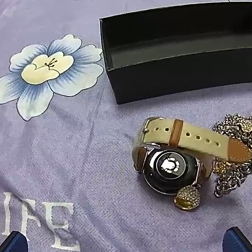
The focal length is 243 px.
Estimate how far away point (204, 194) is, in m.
0.165
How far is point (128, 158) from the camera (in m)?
0.186
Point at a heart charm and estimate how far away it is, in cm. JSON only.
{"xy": [186, 199], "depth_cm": 15.6}
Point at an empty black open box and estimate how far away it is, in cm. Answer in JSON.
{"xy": [205, 68], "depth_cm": 18.7}
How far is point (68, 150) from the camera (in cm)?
19.6
